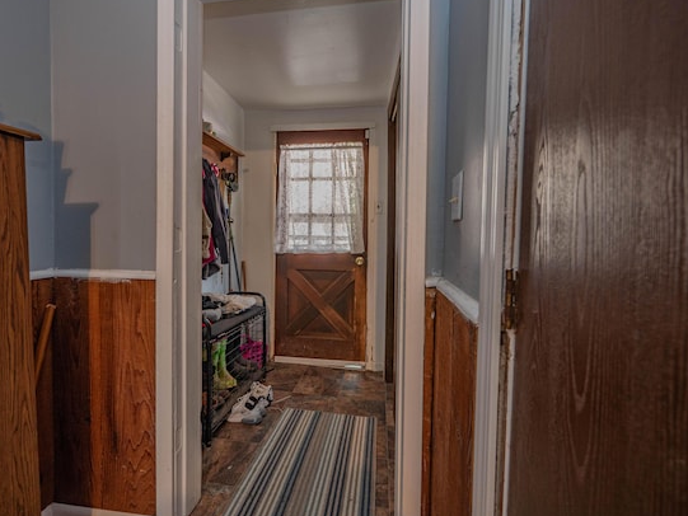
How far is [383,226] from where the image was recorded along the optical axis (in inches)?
134

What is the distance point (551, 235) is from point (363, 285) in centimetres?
298

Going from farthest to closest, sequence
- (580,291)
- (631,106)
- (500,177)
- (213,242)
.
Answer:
(213,242), (500,177), (580,291), (631,106)

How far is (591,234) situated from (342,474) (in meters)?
1.85

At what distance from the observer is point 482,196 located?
0.76 metres

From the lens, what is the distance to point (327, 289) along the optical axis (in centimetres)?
351

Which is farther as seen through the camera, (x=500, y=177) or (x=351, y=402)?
(x=351, y=402)

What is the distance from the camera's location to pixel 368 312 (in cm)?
349

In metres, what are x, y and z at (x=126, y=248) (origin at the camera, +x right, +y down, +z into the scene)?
(-0.85, -0.04, 1.39)

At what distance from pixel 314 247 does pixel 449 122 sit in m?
2.38

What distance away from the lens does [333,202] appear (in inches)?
135

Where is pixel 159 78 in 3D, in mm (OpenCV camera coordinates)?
(-676, -658, 1309)

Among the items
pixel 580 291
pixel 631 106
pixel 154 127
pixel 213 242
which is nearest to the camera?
pixel 631 106

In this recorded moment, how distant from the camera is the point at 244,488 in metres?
1.73

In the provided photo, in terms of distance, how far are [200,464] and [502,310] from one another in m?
1.54

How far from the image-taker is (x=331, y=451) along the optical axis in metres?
2.06

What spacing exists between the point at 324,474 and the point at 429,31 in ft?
6.48

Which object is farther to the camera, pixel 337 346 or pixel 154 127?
pixel 337 346

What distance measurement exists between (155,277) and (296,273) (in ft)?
7.19

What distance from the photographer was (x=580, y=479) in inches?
16.6

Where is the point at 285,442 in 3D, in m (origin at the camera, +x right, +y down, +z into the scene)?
(-0.34, 1.07, 2.13)

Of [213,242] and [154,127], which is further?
[213,242]

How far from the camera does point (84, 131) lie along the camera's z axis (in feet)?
4.52
